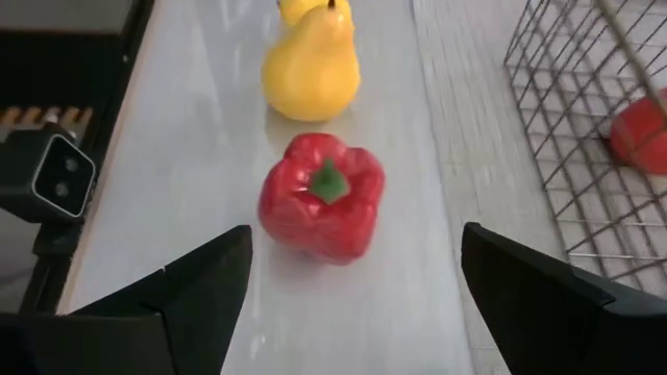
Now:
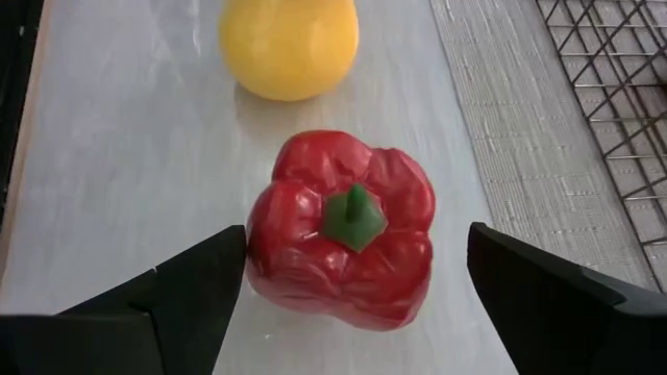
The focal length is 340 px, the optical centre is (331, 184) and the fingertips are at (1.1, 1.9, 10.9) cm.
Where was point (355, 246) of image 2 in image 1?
[326, 200]
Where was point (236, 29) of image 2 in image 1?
[272, 66]
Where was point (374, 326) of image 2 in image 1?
[338, 257]
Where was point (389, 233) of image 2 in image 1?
[350, 197]
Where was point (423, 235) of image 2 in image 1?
[372, 201]
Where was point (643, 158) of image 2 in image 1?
[582, 193]
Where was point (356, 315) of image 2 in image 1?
[325, 245]
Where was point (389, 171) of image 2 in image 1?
[356, 161]
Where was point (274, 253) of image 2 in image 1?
[276, 197]
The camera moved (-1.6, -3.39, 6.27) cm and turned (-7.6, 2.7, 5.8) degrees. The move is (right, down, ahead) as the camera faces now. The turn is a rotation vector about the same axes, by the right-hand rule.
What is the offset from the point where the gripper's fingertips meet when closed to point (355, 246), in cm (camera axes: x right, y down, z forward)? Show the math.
Match in image 1: (326, 200)
Lens distortion: small
Corrected for the turn = (326, 200) rotated by (7.6, -2.7, -5.8) degrees = (309, 156)
Shift in y = 156 − 246 = -90 px
Pixels from centre = 156 − 184 = -28 px
Depth = (focal length × move down − pixels from centre × move ahead) ÷ shift = (340 × (-3.39) − (-28) × 6.27) ÷ (-90) = (-1152.6 − (-175.56)) ÷ (-90) = -977.04 ÷ (-90) = 10.9 cm
Right of the camera = (x − centre x) × depth ÷ focal length = (355 − 331) × 10.9 ÷ 340 = 0.8 cm
Down from the camera = (y − centre y) × depth ÷ focal length = (246 − 184) × 10.9 ÷ 340 = 2.0 cm
Offset = (right, down, depth) − fingertips = (0.8, 2.0, 10.9) − (1.1, 1.9, 10.9) = (-0.3, 0.1, 0.0) cm
Between the fingers? yes
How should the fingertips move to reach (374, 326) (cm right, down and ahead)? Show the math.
Match in image 1: (338, 257)
Lens distortion: small
Corrected for the turn = (338, 257) rotated by (7.6, -2.7, -5.8) degrees = (327, 211)
Shift in y = 211 − 326 = -115 px
Pixels from centre = 211 − 184 = 27 px
Depth = (focal length × move down − pixels from centre × move ahead) ÷ shift = (340 × (-3.39) − 27 × 6.27) ÷ (-115) = (-1152.6 − 169.29) ÷ (-115) = -1321.89 ÷ (-115) = 11.5 cm
Right of the camera = (x − centre x) × depth ÷ focal length = (374 − 331) × 11.5 ÷ 340 = 1.5 cm
Down from the camera = (y − centre y) × depth ÷ focal length = (326 − 184) × 11.5 ÷ 340 = 4.8 cm
Offset = (right, down, depth) − fingertips = (1.5, 4.8, 11.5) − (1.1, 1.9, 10.9) = (0.4, 2.9, 0.6) cm
Between the fingers? no
